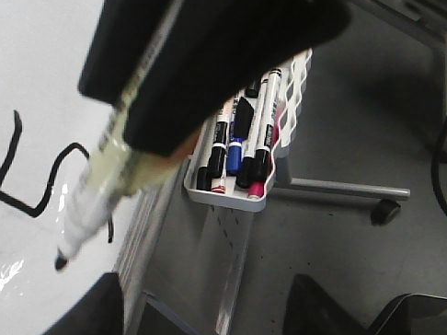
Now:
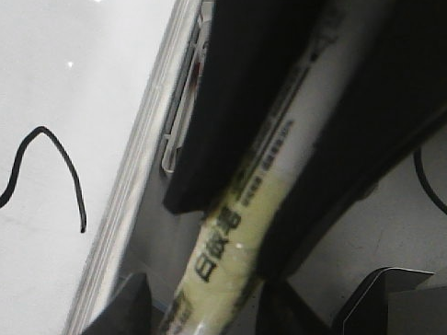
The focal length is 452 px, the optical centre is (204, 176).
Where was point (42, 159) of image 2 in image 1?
[75, 173]
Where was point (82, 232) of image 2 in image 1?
[109, 242]
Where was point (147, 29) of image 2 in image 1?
hidden
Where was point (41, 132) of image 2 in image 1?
[75, 148]
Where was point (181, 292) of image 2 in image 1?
moved
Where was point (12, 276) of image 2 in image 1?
[44, 281]
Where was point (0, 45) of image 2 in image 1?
[41, 68]
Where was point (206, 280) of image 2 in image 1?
moved
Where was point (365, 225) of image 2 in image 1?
[387, 251]
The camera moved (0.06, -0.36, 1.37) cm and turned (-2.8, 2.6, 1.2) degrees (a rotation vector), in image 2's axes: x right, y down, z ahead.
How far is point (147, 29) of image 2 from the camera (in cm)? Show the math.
In image 1: hidden, so can't triangulate
Depth ≈ 31.4 cm
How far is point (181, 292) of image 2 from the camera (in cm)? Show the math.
In image 1: it moved, so can't triangulate
Depth ≈ 11.3 cm
